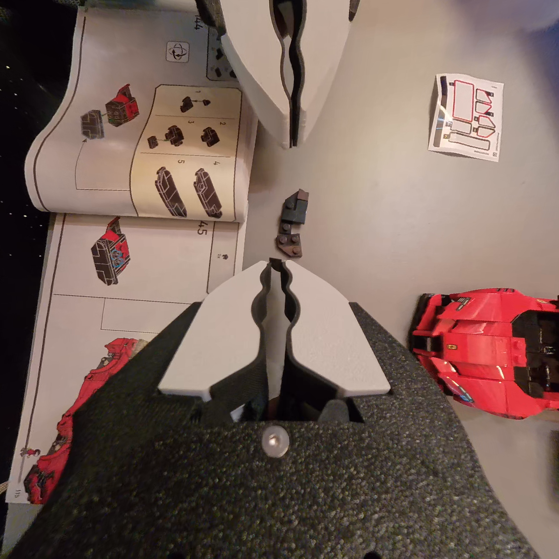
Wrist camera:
- the car at (490,354) vs the surface at (519,246), which is further away
a: the car at (490,354)
b: the surface at (519,246)
- b
